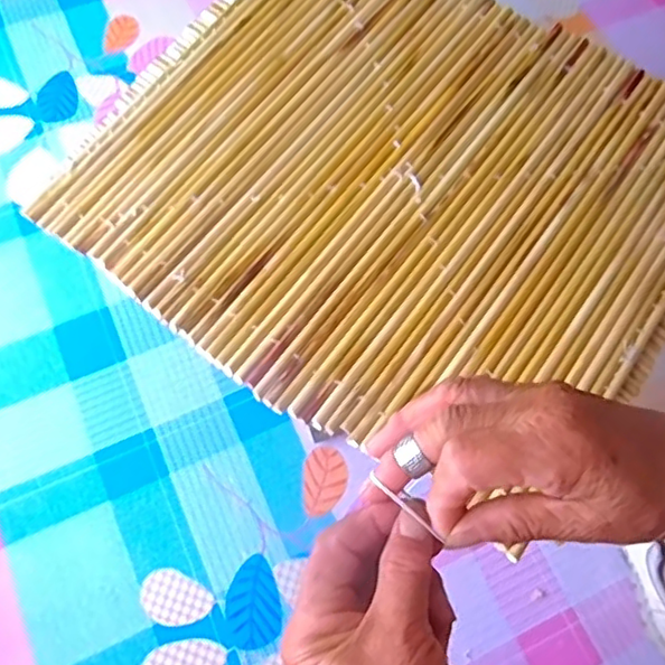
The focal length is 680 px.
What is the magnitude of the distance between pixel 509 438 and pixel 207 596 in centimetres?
52.6

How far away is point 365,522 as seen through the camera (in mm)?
283

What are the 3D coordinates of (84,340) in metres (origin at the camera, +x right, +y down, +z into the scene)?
(-0.282, 0.010, 0.800)

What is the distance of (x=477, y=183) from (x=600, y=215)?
0.348ft

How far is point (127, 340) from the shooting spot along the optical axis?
79.9 cm

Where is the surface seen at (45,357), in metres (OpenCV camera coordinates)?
(-0.323, 0.029, 0.793)

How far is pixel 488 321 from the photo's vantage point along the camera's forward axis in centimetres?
52.2

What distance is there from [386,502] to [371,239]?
30.3 centimetres

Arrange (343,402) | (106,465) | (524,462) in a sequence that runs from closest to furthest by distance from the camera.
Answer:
(524,462) → (343,402) → (106,465)

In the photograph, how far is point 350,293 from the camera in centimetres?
53.4

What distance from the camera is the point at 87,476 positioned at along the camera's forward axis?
741mm

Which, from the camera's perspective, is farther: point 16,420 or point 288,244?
point 16,420

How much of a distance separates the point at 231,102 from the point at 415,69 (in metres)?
0.163

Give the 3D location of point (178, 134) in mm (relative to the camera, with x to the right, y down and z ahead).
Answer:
(-128, -166, 589)

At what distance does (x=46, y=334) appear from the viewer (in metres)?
0.801

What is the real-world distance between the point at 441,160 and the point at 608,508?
382 mm

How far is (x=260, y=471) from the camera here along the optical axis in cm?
74.9

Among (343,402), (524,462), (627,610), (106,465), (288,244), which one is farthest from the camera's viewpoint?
(106,465)

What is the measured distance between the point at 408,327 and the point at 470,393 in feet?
0.754

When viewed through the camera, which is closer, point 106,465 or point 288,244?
point 288,244

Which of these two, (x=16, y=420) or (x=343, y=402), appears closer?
(x=343, y=402)

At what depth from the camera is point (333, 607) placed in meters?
0.264

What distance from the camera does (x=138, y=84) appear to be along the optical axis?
0.624 m
